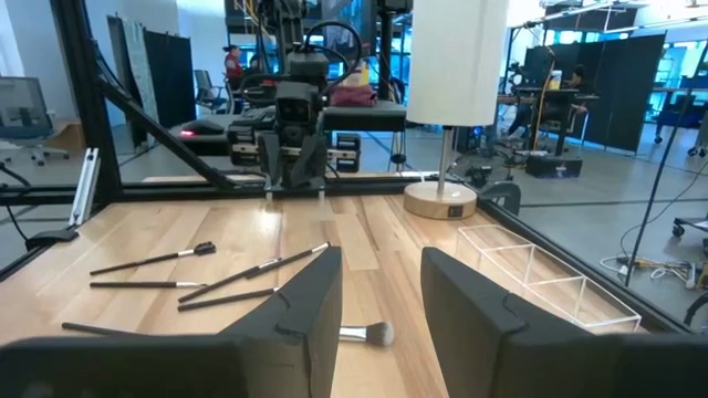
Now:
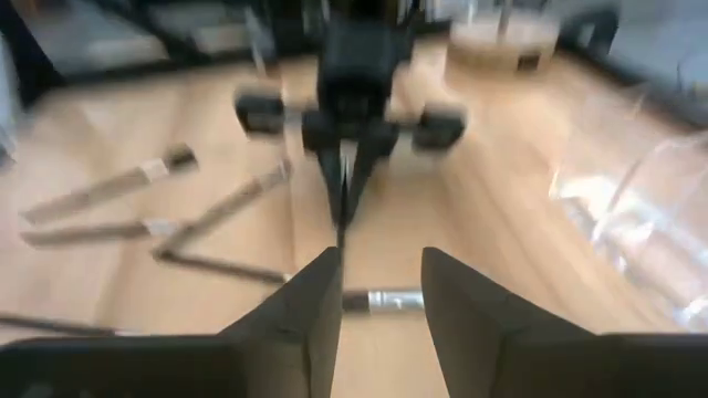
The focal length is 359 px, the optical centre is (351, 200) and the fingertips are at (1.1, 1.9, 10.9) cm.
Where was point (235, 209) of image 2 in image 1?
[240, 280]
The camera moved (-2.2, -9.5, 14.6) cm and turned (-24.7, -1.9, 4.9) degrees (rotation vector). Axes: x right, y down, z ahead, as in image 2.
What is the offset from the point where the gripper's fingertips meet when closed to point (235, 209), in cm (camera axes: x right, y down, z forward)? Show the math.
Match in image 1: (240, 280)
Lens distortion: small
Without the rotation = (240, 280) rotated by (24.7, 1.9, -4.9) degrees = (254, 132)
Shift in y = 132 − 209 = -77 px
Pixels from centre = 132 − 200 = -68 px
Depth = (focal length × move down − pixels from centre × move ahead) / shift = (359 × (-9.5) − (-68) × 14.6) / (-77) = (-3410.5 − (-992.8)) / (-77) = -2417.7 / (-77) = 31.4 cm
Right of the camera = (x − centre x) × depth / focal length = (235 − 351) × 31.4 / 359 = -10.1 cm
Down from the camera = (y − centre y) × depth / focal length = (209 − 200) × 31.4 / 359 = 0.8 cm
From the fingertips = (right, down, depth) − fingertips = (-10.1, 0.8, 31.4) − (1.1, 1.9, 10.9) = (-11.2, -1.1, 20.5) cm
Would the fingertips close on that exact spot? no
